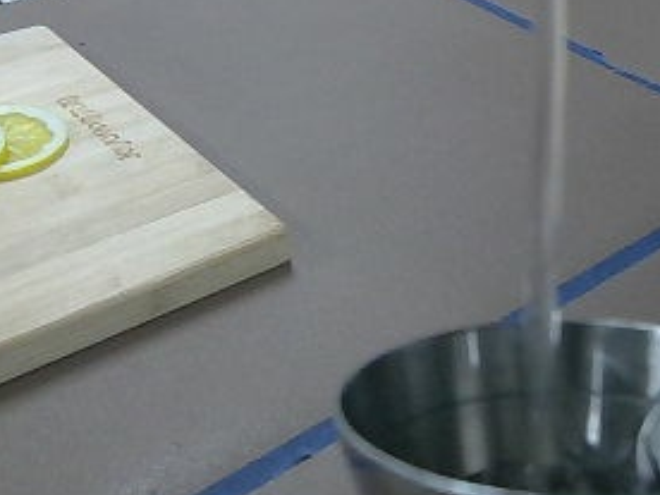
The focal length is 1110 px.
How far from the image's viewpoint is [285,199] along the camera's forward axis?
496 millimetres

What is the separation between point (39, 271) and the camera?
0.429m

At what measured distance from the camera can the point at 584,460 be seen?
131 mm

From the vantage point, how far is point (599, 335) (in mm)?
132

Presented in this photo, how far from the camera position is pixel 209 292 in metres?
0.439

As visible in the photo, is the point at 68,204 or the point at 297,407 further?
the point at 68,204

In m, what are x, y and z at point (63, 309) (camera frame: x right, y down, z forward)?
(-0.093, 0.022, 0.411)

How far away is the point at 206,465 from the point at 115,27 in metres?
0.344

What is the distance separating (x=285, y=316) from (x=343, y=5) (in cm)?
29.1

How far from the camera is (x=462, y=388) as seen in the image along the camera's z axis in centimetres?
13.2

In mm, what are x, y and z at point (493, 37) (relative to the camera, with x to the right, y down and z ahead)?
(93, -121, 627)

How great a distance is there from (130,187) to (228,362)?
103 mm

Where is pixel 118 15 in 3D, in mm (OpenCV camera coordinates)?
(-122, -135, 658)

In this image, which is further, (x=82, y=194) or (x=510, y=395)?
(x=82, y=194)

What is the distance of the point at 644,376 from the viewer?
0.422ft

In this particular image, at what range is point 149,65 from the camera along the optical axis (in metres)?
0.603

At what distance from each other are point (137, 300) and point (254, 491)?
9.7 centimetres

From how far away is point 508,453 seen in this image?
0.133 meters

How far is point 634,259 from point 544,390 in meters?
0.334

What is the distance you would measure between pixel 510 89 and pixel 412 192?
0.113 meters

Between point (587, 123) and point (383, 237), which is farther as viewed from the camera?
point (587, 123)

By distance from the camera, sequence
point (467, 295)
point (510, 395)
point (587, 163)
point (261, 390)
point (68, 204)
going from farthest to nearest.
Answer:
point (587, 163)
point (68, 204)
point (467, 295)
point (261, 390)
point (510, 395)

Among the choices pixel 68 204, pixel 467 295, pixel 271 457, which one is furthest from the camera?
pixel 68 204
